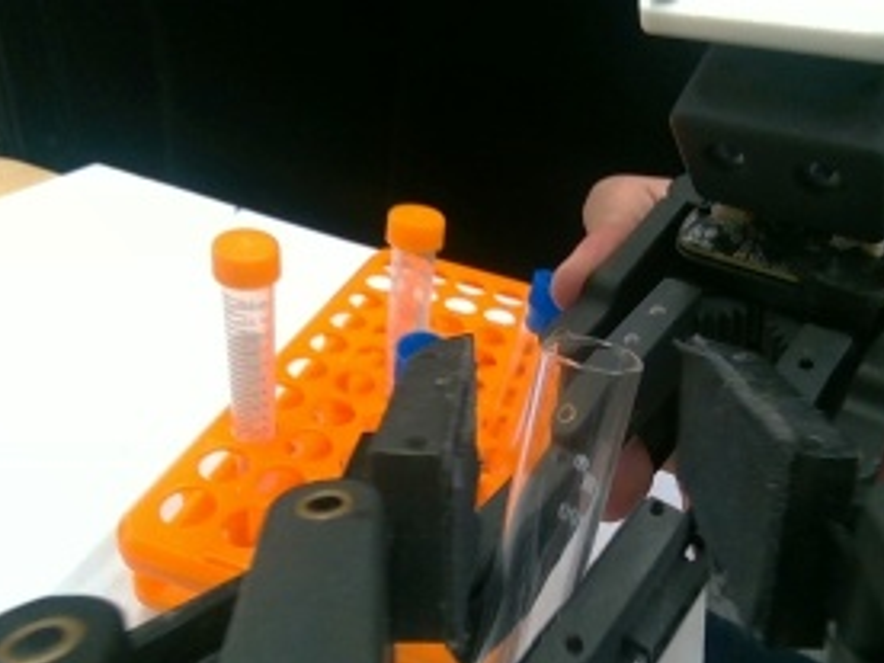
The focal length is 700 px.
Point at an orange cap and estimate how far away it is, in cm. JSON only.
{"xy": [248, 264], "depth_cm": 21.5}
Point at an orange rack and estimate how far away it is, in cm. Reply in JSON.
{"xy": [190, 523], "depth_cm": 23.7}
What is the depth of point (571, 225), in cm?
106.6
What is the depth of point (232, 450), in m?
0.259
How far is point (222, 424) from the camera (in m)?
0.267
